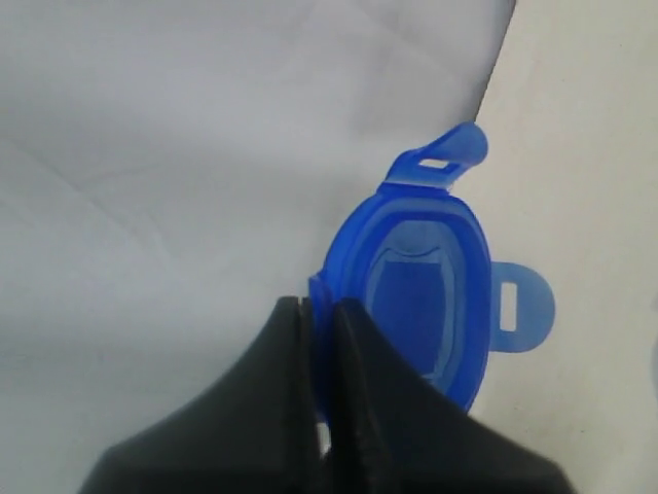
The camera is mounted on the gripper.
(1) How far is the spot at <563, 222> from me, looking through this camera? Report lengths in cm.
Solution: 36.6
(2) Is the spot at <44, 188> more than 79 centimetres from where the picture was taken? Write 1 for yes and 0 for no.
Solution: 0
(3) What is the distance between the camera and the spot at <599, 281>? Report lengths in cm.
Solution: 33.6
(4) Can you tell how far the spot at <500, 417> is from the camera? Report lengths in cm.
Solution: 37.9
(5) Find the real distance, not the image one, between the spot at <563, 222> and the spot at <167, 324>. Report lengths in cm.
Solution: 30.0
(6) For this image, is the spot at <427, 54> less than 93 centimetres away from the camera? Write 1 for yes and 0 for no.
Solution: 1
(7) Compute the depth of the spot at <167, 324> in camera coordinates. Report lengths in cm.
Solution: 38.2
